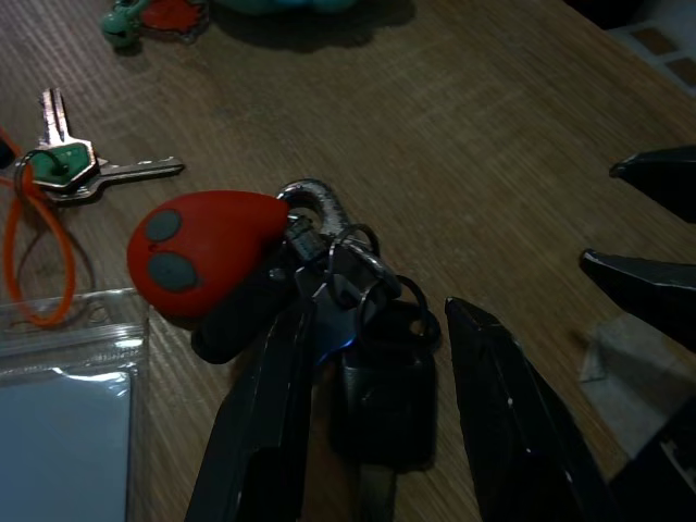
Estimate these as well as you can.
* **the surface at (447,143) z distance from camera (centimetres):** 17
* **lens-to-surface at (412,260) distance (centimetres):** 14
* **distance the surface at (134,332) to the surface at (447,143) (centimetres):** 13
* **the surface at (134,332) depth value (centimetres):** 12
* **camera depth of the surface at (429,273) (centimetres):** 14
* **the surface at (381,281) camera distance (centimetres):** 12
